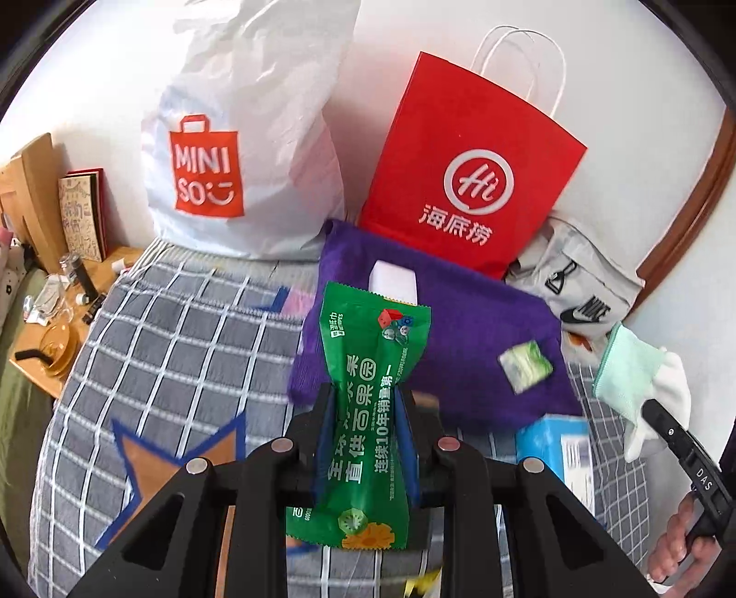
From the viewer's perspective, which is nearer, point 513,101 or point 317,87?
point 317,87

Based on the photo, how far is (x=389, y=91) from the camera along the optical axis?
0.281m

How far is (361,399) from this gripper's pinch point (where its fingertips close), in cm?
1.4

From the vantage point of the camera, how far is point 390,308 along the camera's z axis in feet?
0.465

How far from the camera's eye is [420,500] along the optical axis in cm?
6.4

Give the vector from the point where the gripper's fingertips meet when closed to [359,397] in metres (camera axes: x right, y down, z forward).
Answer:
(-0.002, -0.002, -0.014)

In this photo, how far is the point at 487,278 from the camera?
373mm

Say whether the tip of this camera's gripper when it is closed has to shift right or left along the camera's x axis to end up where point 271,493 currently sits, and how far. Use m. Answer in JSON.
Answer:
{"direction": "left", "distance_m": 0.022}

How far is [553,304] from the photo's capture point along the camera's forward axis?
390 millimetres

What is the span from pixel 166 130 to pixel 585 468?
0.535 meters

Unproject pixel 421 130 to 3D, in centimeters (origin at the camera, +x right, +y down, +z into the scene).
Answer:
(5.9, -19.4, 24.0)

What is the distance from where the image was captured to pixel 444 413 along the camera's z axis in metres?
0.234

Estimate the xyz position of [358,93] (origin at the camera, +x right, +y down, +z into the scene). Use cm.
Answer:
(-0.7, -30.2, 28.8)

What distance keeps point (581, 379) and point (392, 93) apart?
524 mm

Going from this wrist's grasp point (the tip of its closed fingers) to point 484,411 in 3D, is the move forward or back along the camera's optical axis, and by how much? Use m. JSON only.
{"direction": "forward", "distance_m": 0.113}

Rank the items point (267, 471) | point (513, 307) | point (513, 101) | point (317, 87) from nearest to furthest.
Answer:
point (267, 471), point (317, 87), point (513, 101), point (513, 307)

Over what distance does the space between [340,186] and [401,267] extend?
12.8cm

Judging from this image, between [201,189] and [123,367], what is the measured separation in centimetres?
18.2

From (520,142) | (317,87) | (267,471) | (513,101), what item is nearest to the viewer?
(267,471)

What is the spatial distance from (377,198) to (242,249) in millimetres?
168

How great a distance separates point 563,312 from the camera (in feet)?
1.292

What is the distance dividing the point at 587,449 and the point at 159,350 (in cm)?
46.1

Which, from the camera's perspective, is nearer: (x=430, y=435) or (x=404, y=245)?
(x=430, y=435)

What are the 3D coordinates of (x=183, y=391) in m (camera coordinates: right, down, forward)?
(-0.159, 0.063, 0.207)

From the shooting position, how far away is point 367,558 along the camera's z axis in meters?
0.168

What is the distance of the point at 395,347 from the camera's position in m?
0.132

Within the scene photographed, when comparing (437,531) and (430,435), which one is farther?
(437,531)
